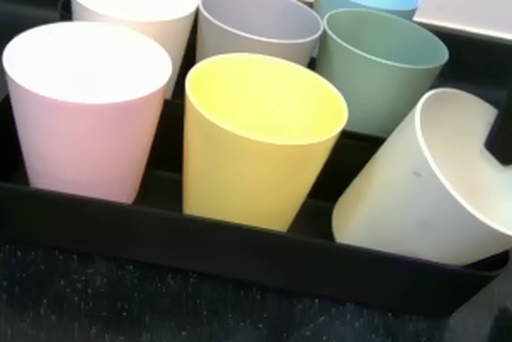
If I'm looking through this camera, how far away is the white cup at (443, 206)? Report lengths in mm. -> 230 mm.
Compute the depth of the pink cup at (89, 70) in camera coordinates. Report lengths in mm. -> 278 mm.
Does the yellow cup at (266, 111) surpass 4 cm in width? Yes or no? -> Yes.
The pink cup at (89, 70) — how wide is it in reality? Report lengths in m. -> 0.07 m.
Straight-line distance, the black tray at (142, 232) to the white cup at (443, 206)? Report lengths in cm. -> 13 cm.
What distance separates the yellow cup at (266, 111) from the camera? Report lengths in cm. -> 29 cm.
